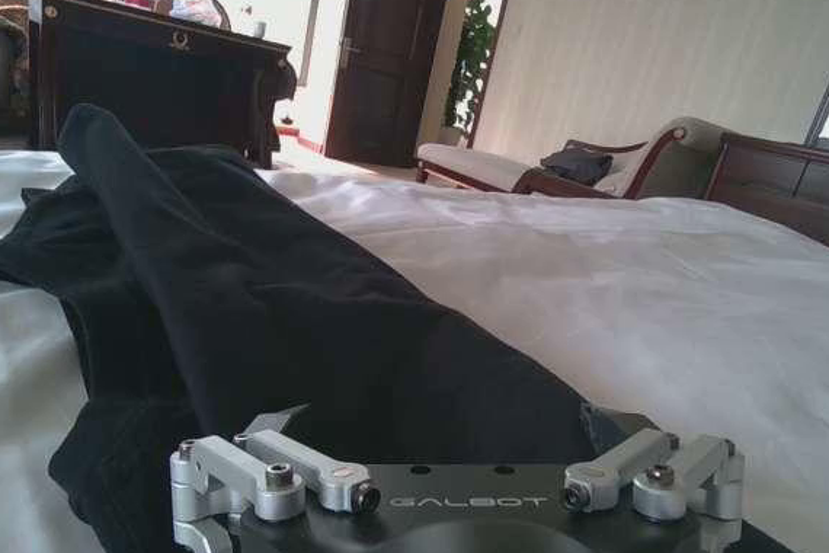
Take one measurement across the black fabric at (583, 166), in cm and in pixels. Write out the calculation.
Physical size ≈ 38.4 cm
Edge pixels: (545, 157), (607, 172)
Apparent size = √((607 − 545)² + (172 − 157)²) = 64 px
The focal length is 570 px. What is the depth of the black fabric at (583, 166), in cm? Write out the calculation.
Distance = focal length × physical size ÷ apparent size = 570 × 38.4 ÷ 64 = 342.0 cm
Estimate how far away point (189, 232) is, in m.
0.300
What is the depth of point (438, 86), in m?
5.281
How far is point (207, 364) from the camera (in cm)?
22.3
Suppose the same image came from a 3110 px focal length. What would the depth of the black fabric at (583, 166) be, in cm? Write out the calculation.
Distance = focal length × physical size ÷ apparent size = 3110 × 38.4 ÷ 64 = 1866.0 cm
